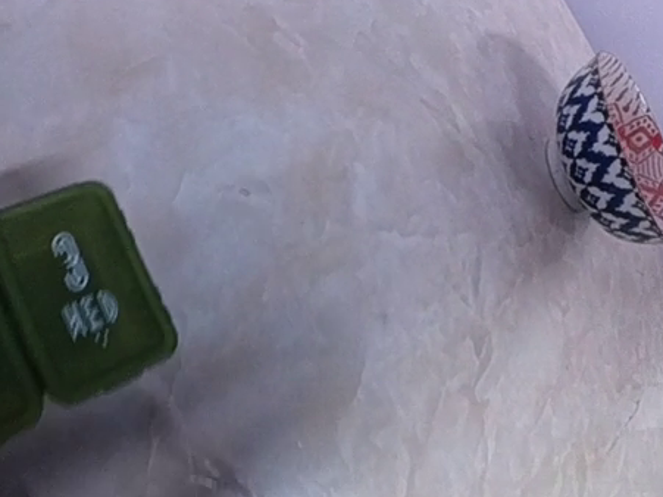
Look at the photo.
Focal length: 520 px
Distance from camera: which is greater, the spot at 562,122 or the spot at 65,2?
the spot at 562,122
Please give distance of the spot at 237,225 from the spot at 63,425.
approximately 7.3 cm
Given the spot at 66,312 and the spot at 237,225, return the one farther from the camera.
the spot at 237,225
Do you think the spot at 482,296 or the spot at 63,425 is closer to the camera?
the spot at 63,425
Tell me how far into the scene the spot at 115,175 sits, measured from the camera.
approximately 12.8 cm
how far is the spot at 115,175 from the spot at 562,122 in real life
approximately 22.4 cm
